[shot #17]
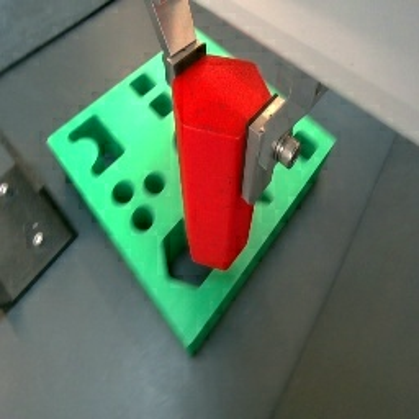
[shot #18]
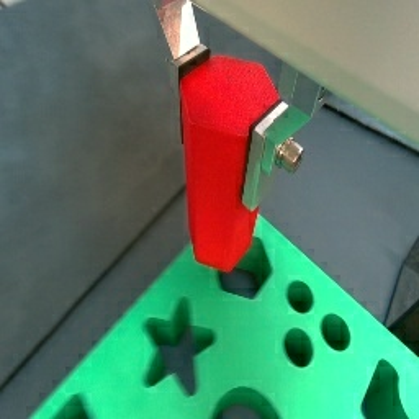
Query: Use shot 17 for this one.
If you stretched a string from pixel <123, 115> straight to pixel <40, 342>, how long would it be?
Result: 8 inches.
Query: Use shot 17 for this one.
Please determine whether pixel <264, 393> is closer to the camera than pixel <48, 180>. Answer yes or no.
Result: Yes.
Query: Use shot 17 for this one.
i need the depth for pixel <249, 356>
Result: 10 inches.
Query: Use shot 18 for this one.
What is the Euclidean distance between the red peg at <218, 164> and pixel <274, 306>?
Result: 5 inches.
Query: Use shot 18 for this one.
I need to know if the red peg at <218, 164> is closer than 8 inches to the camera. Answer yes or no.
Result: Yes.
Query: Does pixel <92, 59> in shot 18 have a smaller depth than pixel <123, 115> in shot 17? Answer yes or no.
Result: Yes.
